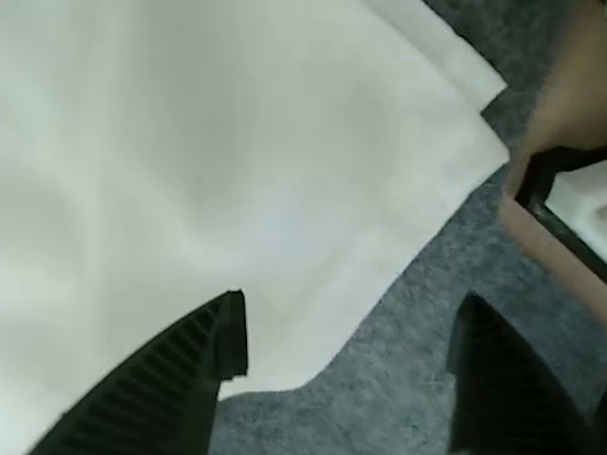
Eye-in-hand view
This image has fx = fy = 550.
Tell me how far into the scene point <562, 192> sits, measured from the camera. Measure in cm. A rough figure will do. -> 15
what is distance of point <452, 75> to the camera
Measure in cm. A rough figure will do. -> 14
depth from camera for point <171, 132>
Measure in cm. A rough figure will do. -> 14
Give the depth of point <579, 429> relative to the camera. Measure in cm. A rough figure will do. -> 8
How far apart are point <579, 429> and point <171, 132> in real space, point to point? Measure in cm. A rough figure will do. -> 11
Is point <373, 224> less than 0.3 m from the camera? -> yes
